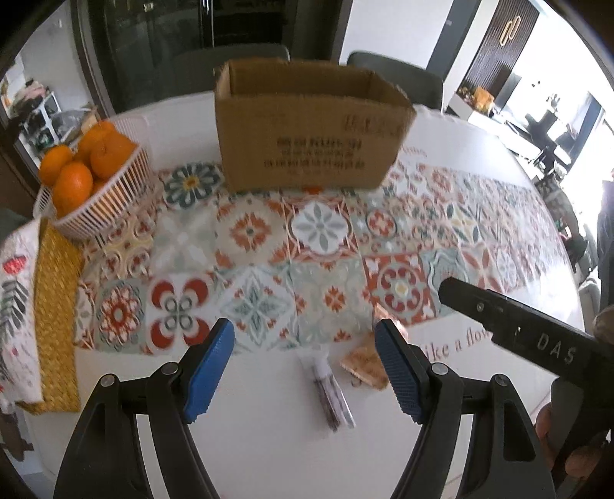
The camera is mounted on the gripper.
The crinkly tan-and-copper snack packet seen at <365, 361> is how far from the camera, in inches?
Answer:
Approx. 8.9 inches
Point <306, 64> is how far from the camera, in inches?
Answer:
Approx. 10.2 inches
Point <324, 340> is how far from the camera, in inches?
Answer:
Approx. 9.9 inches
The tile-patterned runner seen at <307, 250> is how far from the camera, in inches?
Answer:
Approx. 11.6 inches
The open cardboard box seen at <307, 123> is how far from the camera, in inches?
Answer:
Approx. 8.8 inches
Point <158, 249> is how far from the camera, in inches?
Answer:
Approx. 10.6 inches
